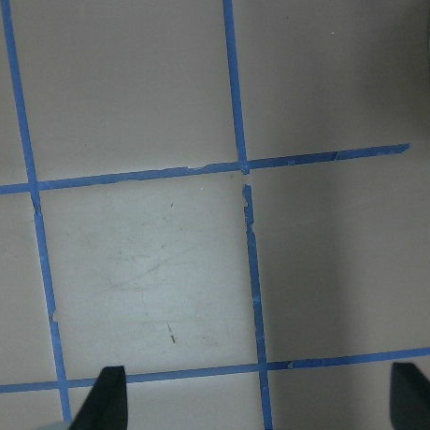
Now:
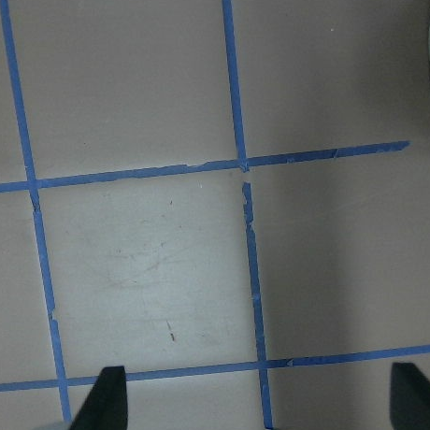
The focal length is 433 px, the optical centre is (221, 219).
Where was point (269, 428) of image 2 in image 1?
out of view
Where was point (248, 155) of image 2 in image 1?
[248, 158]
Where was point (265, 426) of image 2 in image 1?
[266, 428]
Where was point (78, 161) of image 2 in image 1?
[79, 163]
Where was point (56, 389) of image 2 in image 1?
[56, 391]
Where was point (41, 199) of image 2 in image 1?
[42, 201]
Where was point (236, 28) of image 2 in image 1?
[237, 31]
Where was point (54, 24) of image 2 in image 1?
[56, 27]
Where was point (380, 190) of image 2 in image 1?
[381, 192]
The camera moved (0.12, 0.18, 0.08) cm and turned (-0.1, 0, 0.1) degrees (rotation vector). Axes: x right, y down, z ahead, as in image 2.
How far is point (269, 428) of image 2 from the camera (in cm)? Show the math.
Same point in image 1: out of view, so can't triangulate
Depth by eye ~ 51.8 cm
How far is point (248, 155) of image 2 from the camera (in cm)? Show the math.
Same point in image 1: (248, 158)
Lens distortion: small
With the camera's turn undone = (248, 158) rotated by (0.1, 0, -0.1) degrees = (248, 157)
Disparity in y = 157 - 155 = 2 px, too small to triangulate
Depth by eye ~ 47.8 cm
